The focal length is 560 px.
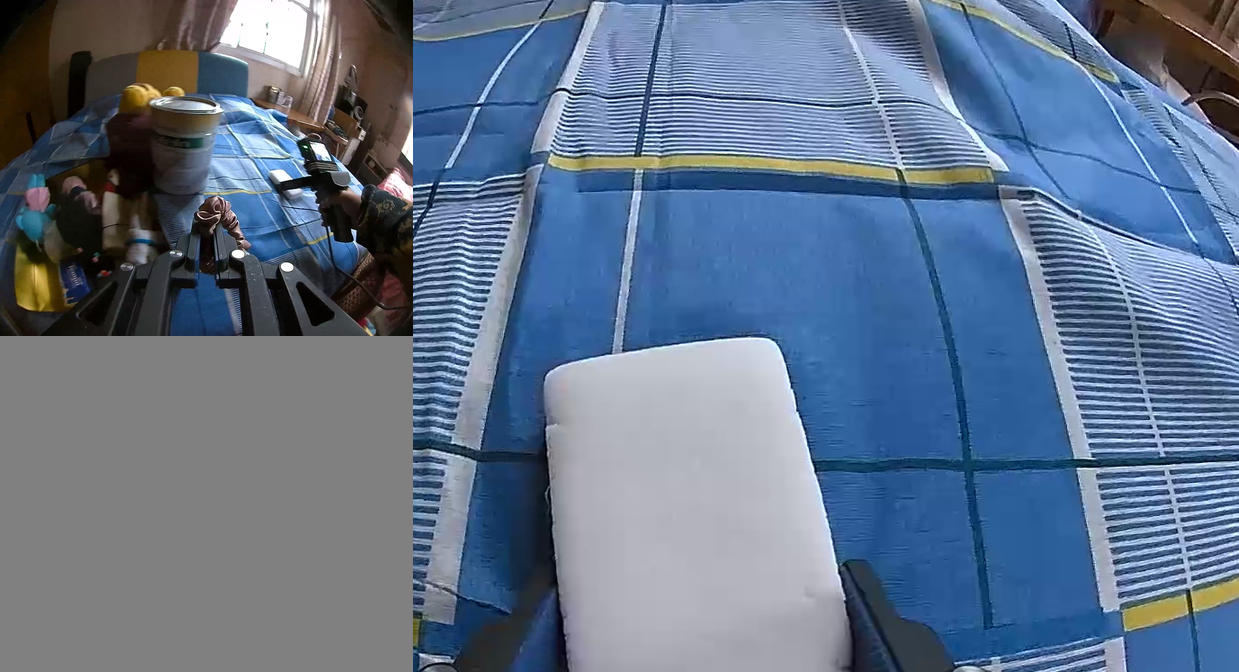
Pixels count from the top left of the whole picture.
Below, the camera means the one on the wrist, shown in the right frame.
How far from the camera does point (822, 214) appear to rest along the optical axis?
0.181 metres

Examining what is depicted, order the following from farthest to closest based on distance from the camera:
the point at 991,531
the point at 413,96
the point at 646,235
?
the point at 413,96 > the point at 646,235 > the point at 991,531

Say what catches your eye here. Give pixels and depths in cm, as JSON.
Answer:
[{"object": "white sponge", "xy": [688, 542], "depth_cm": 9.8}]

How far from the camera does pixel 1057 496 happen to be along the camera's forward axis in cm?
14.2

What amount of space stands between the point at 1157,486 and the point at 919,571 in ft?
0.302

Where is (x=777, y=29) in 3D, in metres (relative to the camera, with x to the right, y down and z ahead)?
(-0.016, -0.160, 0.255)

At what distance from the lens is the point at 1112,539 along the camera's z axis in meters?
0.138

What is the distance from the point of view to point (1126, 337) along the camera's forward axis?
0.181 m

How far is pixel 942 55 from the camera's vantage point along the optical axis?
0.257 m

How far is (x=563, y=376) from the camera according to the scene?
112 mm

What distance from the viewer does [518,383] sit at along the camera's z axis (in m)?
0.127

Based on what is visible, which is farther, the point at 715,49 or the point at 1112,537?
the point at 715,49

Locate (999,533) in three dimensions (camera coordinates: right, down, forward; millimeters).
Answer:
(47, 48, 132)

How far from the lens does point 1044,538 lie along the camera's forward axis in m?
0.134

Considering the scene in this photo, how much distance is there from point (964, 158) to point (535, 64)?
196mm

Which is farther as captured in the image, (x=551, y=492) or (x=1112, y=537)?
(x=1112, y=537)

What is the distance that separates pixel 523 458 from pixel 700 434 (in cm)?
4.7

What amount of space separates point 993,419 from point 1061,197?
0.117 m
